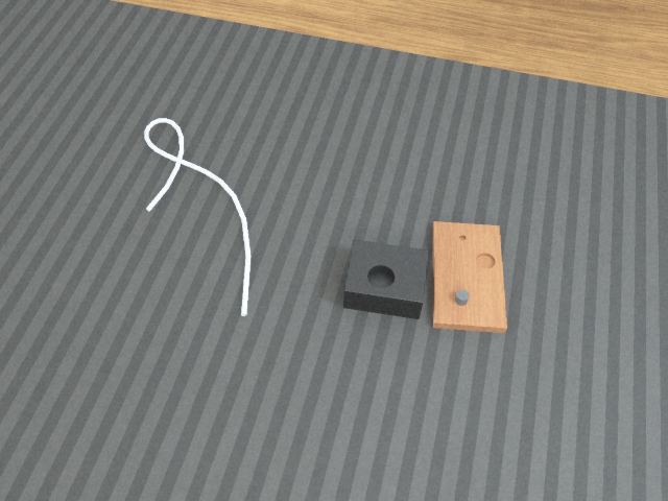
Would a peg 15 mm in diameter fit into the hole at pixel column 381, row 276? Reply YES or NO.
YES.

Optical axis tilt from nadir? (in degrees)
35

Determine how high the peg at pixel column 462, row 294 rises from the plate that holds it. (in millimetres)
9

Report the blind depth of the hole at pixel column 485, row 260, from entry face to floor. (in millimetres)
4

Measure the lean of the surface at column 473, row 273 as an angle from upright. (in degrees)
90

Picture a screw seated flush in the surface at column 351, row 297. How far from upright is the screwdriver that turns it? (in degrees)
90

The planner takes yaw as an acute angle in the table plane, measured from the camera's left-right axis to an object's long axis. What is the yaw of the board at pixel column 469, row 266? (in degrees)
86

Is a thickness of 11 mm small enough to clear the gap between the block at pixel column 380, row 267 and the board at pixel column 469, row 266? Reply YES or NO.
NO.

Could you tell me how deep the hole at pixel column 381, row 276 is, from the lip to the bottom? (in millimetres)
9

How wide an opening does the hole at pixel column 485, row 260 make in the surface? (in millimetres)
16

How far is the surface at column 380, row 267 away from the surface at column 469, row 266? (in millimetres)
80

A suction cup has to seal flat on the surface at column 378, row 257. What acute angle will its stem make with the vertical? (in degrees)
0

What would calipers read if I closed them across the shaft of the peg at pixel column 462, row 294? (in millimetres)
10

